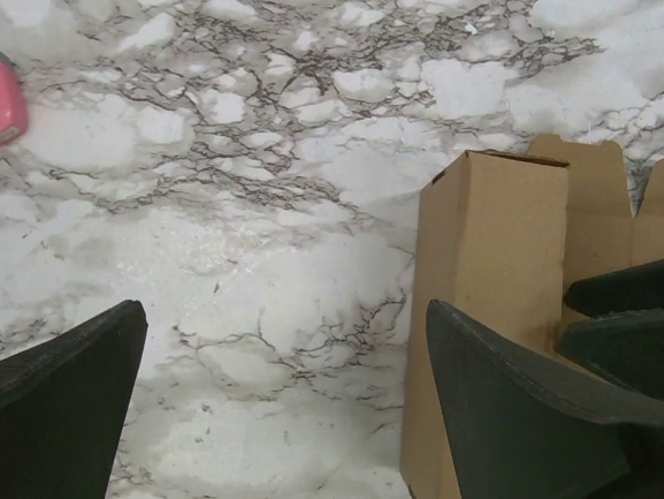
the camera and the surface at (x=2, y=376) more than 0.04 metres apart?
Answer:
yes
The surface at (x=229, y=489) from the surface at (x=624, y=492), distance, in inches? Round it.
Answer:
about 11 inches
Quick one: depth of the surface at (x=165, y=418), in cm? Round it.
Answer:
about 31 centimetres
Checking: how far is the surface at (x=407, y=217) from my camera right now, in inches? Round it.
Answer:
about 13 inches
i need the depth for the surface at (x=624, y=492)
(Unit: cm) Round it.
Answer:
about 6 centimetres
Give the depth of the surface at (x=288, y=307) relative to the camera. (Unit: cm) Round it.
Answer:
about 32 centimetres
